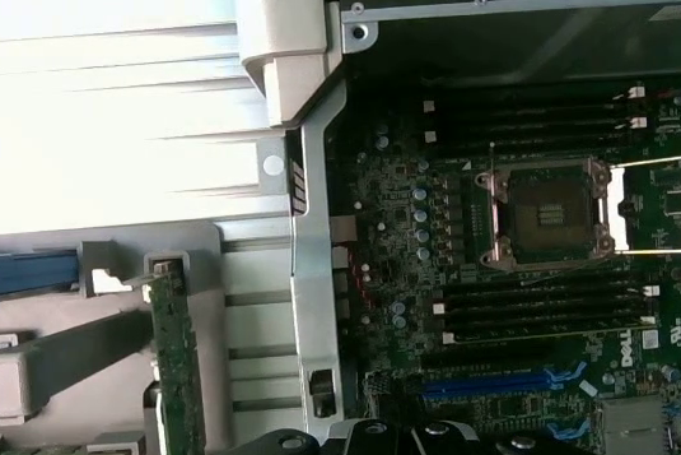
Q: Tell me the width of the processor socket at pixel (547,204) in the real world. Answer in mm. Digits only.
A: 82
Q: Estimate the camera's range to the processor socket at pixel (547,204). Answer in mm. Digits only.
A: 351
